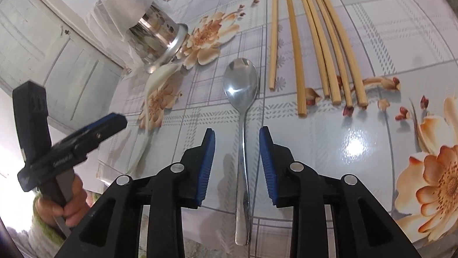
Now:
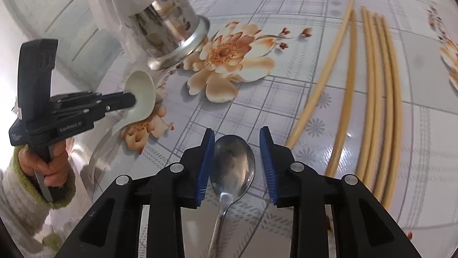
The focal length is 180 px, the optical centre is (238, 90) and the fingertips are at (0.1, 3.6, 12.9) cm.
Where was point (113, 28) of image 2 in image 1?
[116, 44]
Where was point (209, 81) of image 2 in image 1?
[198, 55]
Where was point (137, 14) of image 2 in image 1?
[133, 29]
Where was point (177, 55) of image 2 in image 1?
[168, 55]
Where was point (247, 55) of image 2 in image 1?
[220, 30]
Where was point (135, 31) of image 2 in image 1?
[133, 43]
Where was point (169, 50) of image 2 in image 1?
[162, 53]
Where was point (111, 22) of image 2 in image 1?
[114, 39]
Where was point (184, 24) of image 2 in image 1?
[169, 30]
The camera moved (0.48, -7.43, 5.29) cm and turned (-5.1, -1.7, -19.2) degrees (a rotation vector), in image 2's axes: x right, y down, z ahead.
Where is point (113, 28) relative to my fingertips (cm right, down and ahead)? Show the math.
Match in image 1: (116, 44)
Lens distortion: too large to triangulate
Estimated depth ≈ 17.0 cm
Right of the camera ≈ -15.2 cm
Down from the camera ≈ -7.4 cm
Offset = (right, down, depth) - fingertips = (-15.2, -7.4, 17.0) - (0.1, 3.6, 12.9) = (-15.3, -11.0, 4.1) cm
If I closed now, would that point be between the fingertips? no
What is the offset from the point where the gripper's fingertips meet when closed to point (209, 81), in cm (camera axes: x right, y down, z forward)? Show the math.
Match in image 1: (198, 55)
Lens distortion: small
Without the rotation = (198, 55) rotated by (5.1, 1.7, 19.2) degrees = (219, 28)
Parallax in y = 28 - 81 = -53 px
Pixels from centre = 28 - 90 = -62 px
Depth = (focal length · move down - pixels from centre · move ahead) / parallax = (180 · (-7.43) - (-62) · 5.29) / (-53) = (-1337.4 - (-327.98)) / (-53) = -1009.42 / (-53) = 19.0 cm
Right of the camera = (x - centre x) · depth / focal length = (209 - 238) · 19.0 / 180 = -3.1 cm
Down from the camera = (y - centre y) · depth / focal length = (81 - 90) · 19.0 / 180 = -0.9 cm
Offset = (right, down, depth) - fingertips = (-3.1, -0.9, 19.0) - (0.1, 3.6, 12.9) = (-3.2, -4.5, 6.1) cm
If I closed now, would that point be between the fingertips? no
